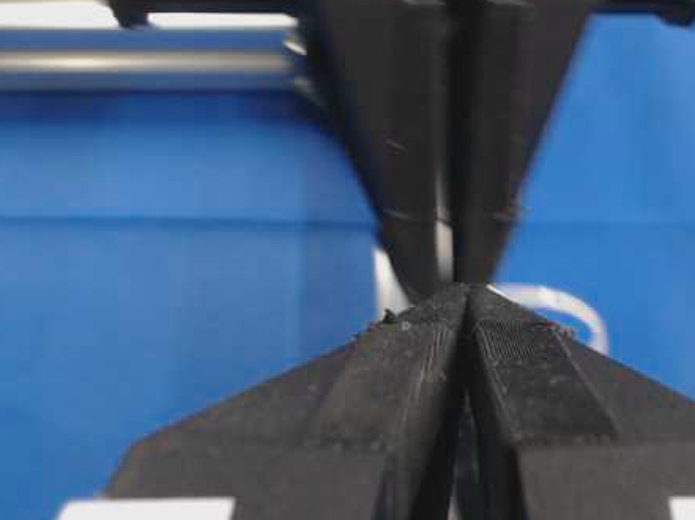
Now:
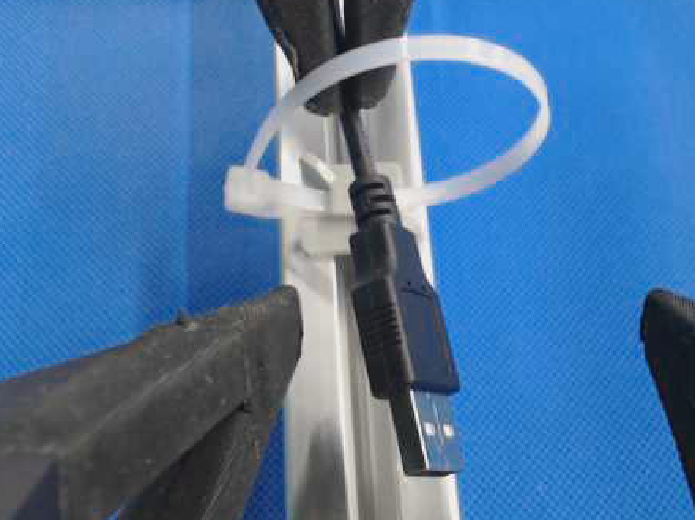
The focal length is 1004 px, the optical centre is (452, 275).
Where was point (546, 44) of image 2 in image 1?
[590, 280]
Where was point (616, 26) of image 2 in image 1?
[649, 266]
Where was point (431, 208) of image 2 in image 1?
hidden
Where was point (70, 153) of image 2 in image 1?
[199, 357]
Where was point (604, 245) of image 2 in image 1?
hidden
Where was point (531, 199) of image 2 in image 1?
hidden
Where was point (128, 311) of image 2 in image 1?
hidden
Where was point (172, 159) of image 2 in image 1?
[283, 365]
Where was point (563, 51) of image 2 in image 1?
[605, 286]
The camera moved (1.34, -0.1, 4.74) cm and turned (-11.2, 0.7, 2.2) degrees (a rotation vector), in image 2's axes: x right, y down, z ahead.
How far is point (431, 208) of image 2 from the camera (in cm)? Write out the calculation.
Same point in image 1: hidden, so can't triangulate
Depth by eye ≈ 22.6 cm
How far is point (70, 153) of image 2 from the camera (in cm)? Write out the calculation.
Same point in image 1: (199, 357)
Lens distortion: small
Corrected for the turn = (199, 357) rotated by (11.2, -0.7, -2.2) degrees = (185, 170)
Parallax in x = 185 − 70 = 115 px
Pixels from centre = 185 − 452 = -267 px
Depth = (focal length × move right − pixels from centre × move ahead) / parallax = (1004 × 1.34 − (-267) × 4.74) / 115 = (1345.36 − (-1265.58)) / 115 = 2610.94 / 115 = 22.7 cm
